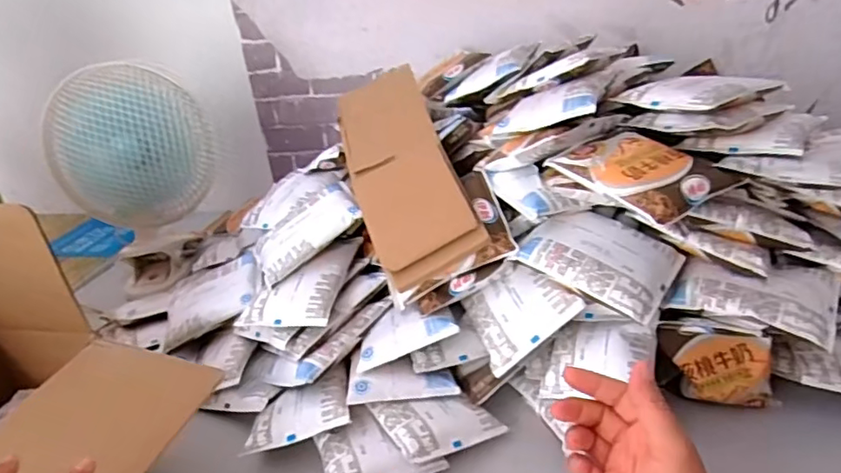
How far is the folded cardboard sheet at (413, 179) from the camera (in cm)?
60.4
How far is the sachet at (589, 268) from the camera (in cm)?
50.2
